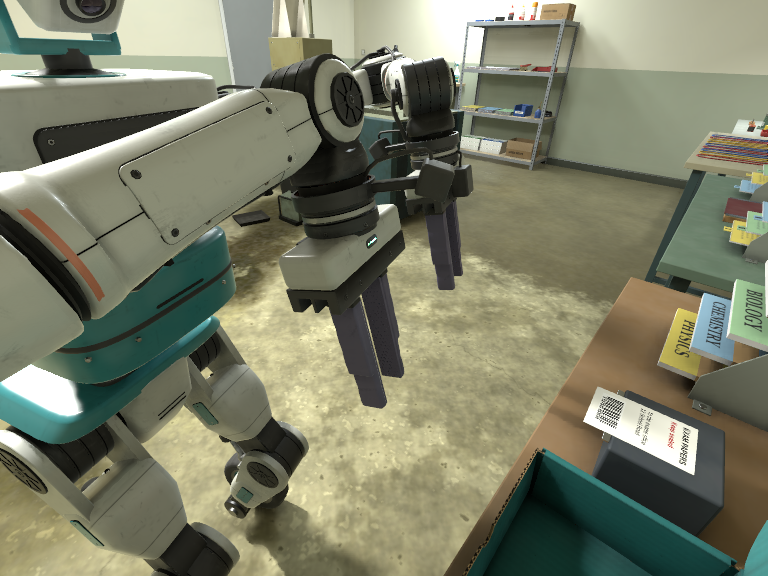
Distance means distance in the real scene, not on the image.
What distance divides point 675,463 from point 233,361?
0.802m

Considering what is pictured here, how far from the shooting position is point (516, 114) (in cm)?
483.5

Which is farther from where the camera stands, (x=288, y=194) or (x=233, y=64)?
(x=233, y=64)

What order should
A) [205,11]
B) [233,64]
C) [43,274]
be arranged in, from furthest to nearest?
[233,64], [205,11], [43,274]

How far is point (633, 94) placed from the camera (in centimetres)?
434.7

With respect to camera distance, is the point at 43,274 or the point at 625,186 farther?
the point at 625,186

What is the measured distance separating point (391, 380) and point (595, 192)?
3664 millimetres

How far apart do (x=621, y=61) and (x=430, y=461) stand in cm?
499.5

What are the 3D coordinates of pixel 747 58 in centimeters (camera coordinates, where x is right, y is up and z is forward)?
(349.8, 220.9, 368.1)

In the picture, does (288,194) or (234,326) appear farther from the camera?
(288,194)

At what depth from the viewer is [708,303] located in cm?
69.5

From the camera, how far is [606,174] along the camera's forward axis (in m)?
4.812

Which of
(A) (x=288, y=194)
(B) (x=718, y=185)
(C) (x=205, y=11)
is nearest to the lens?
(B) (x=718, y=185)

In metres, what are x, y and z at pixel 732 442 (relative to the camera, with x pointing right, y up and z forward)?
(0.494, -0.219, 0.542)

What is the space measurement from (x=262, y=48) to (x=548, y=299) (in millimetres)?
5347

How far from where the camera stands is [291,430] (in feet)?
3.024

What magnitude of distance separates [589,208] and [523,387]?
2749 millimetres

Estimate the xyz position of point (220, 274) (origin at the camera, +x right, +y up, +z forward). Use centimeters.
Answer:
(-25.7, 2.1, 60.1)

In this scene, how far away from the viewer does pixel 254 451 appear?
871 mm

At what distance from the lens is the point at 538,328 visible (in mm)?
2053

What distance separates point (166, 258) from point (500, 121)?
6007 mm

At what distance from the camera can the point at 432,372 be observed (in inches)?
68.87

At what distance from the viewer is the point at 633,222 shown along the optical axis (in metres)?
3.431
